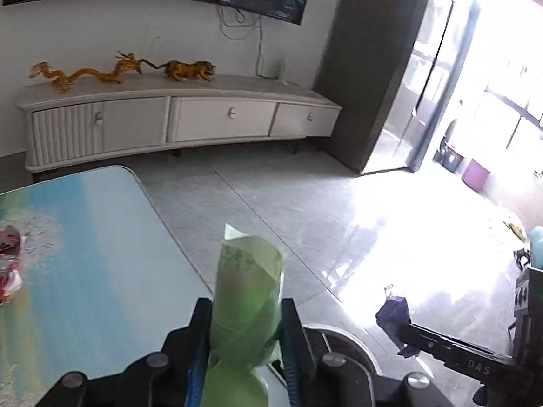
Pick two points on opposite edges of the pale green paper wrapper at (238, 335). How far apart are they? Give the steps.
Actual size ≈ 2.5 cm
Edges: (209, 331), (276, 342)
Size in pixels = √((276 − 209)² + (342 − 331)²) = 68 px
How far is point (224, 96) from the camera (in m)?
1.231
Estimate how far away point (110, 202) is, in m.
0.366
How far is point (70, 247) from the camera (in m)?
0.293
